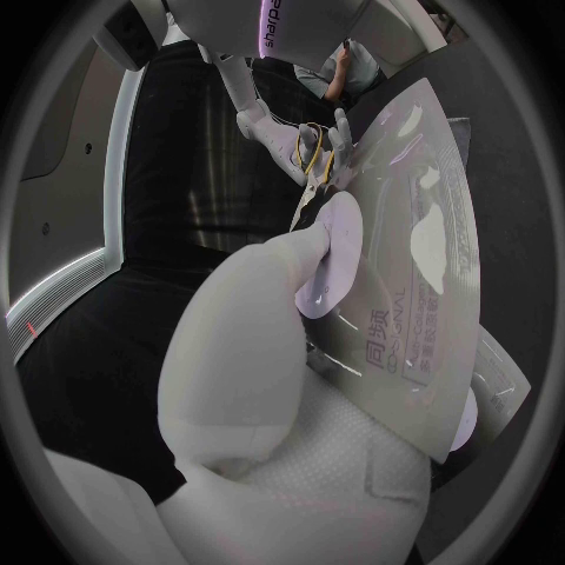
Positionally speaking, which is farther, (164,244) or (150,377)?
(164,244)

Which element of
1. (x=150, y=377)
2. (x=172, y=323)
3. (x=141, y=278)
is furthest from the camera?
(x=141, y=278)

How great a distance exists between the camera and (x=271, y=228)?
1.320m

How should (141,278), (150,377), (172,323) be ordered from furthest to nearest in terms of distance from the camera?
(141,278) > (172,323) > (150,377)

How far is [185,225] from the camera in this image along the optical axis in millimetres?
1231

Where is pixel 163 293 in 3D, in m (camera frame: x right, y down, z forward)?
(-0.928, 0.062, 1.011)

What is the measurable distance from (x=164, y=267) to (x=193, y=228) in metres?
0.437

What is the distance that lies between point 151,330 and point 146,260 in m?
0.864

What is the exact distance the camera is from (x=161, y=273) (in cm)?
121.6

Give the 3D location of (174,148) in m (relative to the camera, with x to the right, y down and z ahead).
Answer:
(-0.913, -0.899, 0.963)

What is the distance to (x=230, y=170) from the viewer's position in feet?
3.649

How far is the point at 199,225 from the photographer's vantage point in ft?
4.115

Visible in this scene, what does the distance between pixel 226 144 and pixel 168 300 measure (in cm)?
105.2

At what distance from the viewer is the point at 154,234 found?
3.910ft

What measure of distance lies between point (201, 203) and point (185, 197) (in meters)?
0.162

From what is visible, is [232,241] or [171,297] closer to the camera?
[171,297]

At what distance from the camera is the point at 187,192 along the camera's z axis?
1127 mm

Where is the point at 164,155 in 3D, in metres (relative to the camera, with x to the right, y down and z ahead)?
(-1.023, -0.870, 0.962)

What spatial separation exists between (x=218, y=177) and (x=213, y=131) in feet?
1.032

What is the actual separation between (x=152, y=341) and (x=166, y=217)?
956 millimetres

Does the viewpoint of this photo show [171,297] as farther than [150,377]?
Yes

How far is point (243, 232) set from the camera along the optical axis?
1319 millimetres

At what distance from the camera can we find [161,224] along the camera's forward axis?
1.179m
